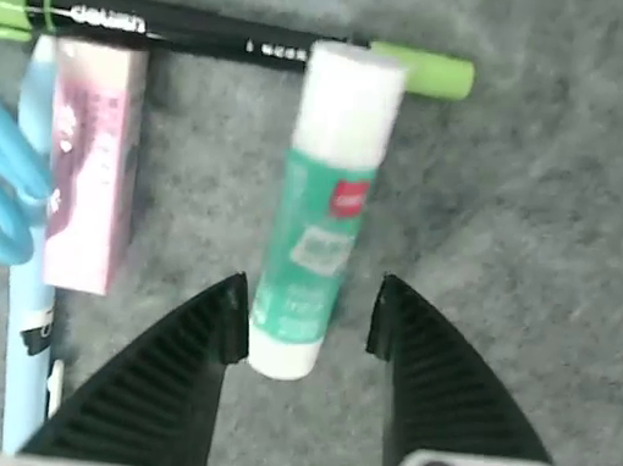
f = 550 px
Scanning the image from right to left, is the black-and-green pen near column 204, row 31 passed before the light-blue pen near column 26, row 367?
yes
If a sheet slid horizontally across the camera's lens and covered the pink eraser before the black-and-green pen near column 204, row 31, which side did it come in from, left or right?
left
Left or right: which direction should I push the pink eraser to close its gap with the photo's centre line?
right
